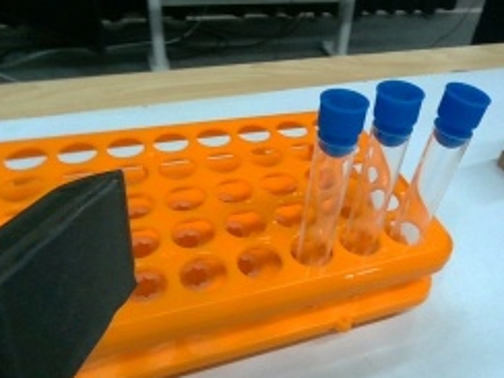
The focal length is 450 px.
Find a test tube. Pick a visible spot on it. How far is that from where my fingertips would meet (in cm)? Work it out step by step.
Where the fingertips would meet: pixel (346, 201), depth ~ 11.4 cm
Test tube: pixel (463, 104), depth ~ 15.3 cm
Ahead = object depth - fingertip depth = 15.3 - 11.4 = 3.9 cm
Right of the fingertips ~ 4.4 cm
Down from the fingertips ~ -3.1 cm
Straight-line distance = sqrt(ahead**2 + right**2 + down**2) = sqrt(3.9**2 + 4.4**2 + (-3.1)**2) = 6.6 cm
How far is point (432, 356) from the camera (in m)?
0.209
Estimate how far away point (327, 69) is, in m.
0.487
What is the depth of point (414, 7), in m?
2.518
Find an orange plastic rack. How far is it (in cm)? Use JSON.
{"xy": [230, 300], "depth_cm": 16.6}
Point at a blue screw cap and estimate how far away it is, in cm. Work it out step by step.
Pixel: (341, 104)
Opposite edges: (337, 156), (346, 88)
Size in the image = sqrt((346 - 337)**2 + (156 - 88)**2) = 69 px
True size ~ 2.3 cm
Depth = focal length * true size / size in the image = 450 * 2.3 / 69 = 15.0 cm
